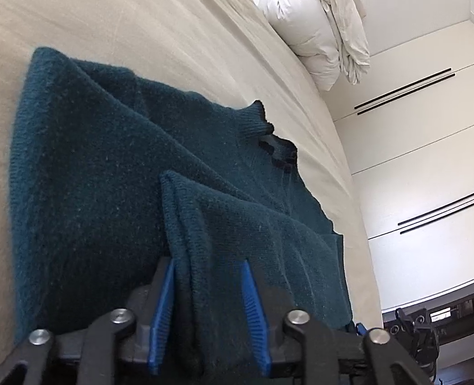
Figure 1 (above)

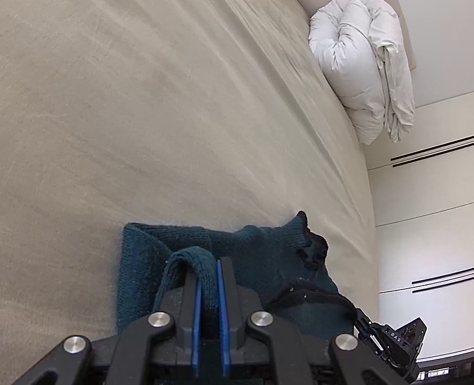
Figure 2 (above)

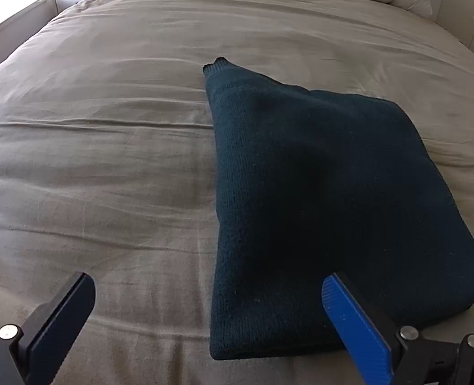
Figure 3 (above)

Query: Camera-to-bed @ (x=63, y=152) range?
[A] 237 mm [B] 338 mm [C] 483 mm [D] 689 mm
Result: A
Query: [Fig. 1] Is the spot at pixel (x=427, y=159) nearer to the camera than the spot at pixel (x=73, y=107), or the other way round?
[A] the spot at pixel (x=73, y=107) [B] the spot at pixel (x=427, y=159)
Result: A
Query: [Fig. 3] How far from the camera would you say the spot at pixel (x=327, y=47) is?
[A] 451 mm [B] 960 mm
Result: A
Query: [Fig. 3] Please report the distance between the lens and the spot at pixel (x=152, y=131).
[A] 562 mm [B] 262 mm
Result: B
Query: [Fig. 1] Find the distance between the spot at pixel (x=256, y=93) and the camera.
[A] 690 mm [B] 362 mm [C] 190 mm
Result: B
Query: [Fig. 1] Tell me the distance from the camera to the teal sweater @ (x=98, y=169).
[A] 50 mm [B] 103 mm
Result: B
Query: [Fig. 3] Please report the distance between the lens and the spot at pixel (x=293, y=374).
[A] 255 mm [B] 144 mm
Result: B
